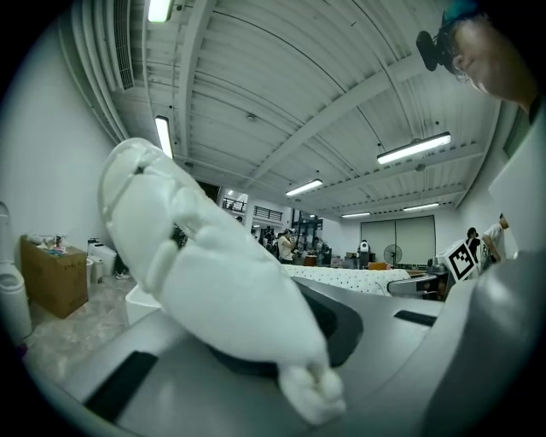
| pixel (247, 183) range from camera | 3.32 m. |
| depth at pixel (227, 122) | 1.59 m. |
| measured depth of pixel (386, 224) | 4.13 m. |
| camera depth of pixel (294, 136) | 1.73 m. |
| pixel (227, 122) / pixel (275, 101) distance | 0.79 m. |
